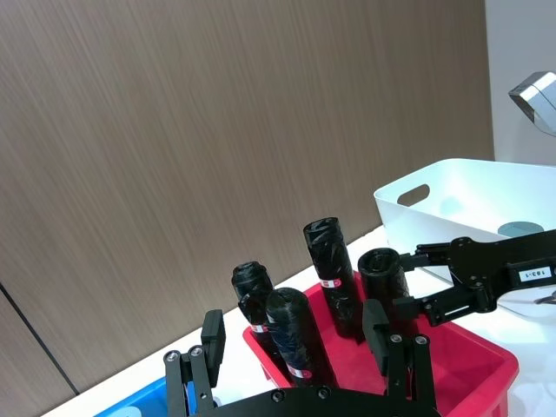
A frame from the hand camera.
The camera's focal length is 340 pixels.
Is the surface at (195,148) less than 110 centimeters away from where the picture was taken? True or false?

True.

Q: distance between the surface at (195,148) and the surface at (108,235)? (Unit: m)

0.180 meters.

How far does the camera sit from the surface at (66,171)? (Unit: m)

0.456 meters.

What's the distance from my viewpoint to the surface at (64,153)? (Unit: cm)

45.1 centimeters.

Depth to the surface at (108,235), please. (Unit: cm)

49.3 centimeters.

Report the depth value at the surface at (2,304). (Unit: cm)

44.9 centimeters.

